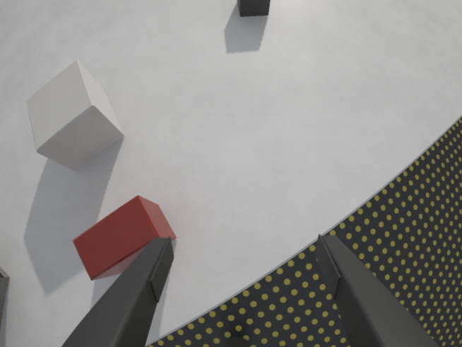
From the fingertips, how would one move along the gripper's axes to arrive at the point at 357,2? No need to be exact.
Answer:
14cm to the right, 19cm up, 23cm forward
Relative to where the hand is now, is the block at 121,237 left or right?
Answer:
left
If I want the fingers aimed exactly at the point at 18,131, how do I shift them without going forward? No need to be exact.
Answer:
25cm to the left, 5cm up
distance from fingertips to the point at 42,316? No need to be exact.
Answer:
22cm
